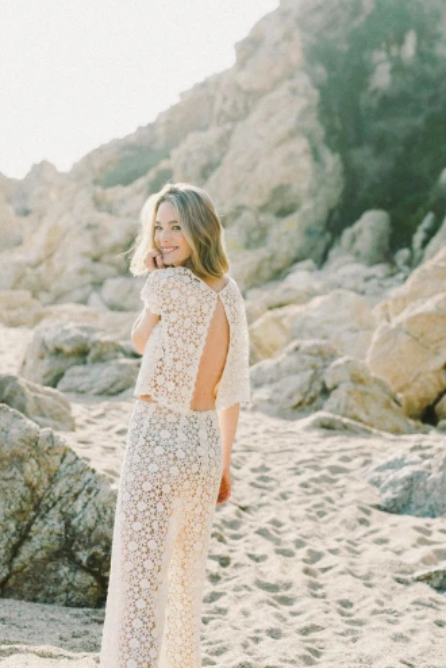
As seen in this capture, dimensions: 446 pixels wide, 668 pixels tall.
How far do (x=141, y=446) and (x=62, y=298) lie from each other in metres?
32.2

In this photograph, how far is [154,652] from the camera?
2.98m

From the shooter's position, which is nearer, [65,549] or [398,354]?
[65,549]

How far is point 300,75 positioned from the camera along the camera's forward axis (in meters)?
37.2

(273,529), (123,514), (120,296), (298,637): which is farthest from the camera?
(120,296)

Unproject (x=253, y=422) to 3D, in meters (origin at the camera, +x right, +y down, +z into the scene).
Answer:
(0.43, 1.27, 11.57)

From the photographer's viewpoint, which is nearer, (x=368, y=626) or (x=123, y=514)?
(x=123, y=514)

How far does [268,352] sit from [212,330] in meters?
15.1

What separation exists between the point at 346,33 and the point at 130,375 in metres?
30.8

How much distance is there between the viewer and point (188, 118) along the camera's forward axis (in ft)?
146

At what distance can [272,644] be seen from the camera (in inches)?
186

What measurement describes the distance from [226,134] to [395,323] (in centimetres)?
2669

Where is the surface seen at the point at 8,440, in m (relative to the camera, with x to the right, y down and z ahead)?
(-1.38, 0.68, 5.15)

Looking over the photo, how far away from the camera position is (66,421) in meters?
8.75

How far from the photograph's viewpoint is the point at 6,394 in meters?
8.18

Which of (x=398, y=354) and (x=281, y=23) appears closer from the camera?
(x=398, y=354)

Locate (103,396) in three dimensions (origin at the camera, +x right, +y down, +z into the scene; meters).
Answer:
(-1.77, 0.93, 11.81)

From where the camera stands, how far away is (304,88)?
3668 centimetres

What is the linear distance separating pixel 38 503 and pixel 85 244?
1235 inches

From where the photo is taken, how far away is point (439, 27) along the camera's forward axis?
122 feet

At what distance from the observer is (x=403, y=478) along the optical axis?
826 centimetres

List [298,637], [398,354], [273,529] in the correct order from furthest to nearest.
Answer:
[398,354]
[273,529]
[298,637]

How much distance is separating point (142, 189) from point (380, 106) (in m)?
12.0
